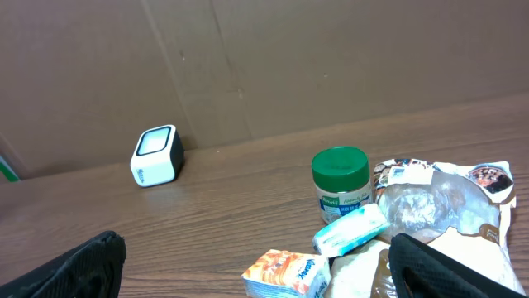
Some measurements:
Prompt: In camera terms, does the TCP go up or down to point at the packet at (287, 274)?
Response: down

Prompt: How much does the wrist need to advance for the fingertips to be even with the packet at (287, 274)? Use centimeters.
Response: 10.2

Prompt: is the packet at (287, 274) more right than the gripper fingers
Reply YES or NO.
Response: YES

